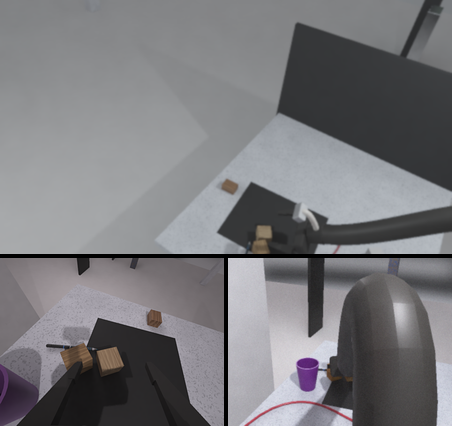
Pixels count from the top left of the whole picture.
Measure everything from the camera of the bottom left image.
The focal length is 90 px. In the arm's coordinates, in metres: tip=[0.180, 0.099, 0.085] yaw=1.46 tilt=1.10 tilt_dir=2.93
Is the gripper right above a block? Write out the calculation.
Block: at (108, 361)
Spot straight below the gripper: (107, 375)
Gap right in the image ~ -0.003 m
Gap up in the image ~ 0.016 m
Image right, in the arm's axes = (cos(yaw), sin(yaw)) = (cos(1.46), sin(1.46)) = (0.111, 0.994)
Image up, in the arm's axes = (-sin(yaw), cos(yaw)) = (-0.994, 0.111)
Move = gap right * image right + gap up * image up = -0.003 * (0.111, 0.994) + 0.016 * (-0.994, 0.111) = (-0.016, -0.001) m
New position = tip + move = (0.180, 0.099) + (-0.016, -0.001) = (0.164, 0.098) m
Distance to move = sqrt((-0.016)**2 + (-0.001)**2) = 0.016 m
Lined up (within 0.02 m)? 0.016 < 0.02, so yes
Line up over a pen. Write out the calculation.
Pen: at (66, 347)
Spot straight below the gripper: (107, 375)
Gap right in the image ~ -0.091 m
Gap up in the image ~ 0.053 m
Image right, in the arm's axes = (cos(yaw), sin(yaw)) = (cos(1.46), sin(1.46)) = (0.111, 0.994)
Image up, in the arm's axes = (-sin(yaw), cos(yaw)) = (-0.994, 0.111)
Move = gap right * image right + gap up * image up = -0.091 * (0.111, 0.994) + 0.053 * (-0.994, 0.111) = (-0.063, -0.085) m
New position = tip + move = (0.180, 0.099) + (-0.063, -0.085) = (0.117, 0.014) m
Distance to move = sqrt((-0.063)**2 + (-0.085)**2) = 0.106 m
Lined up before moving (within 0.02 m)? 0.106 >= 0.02, so no
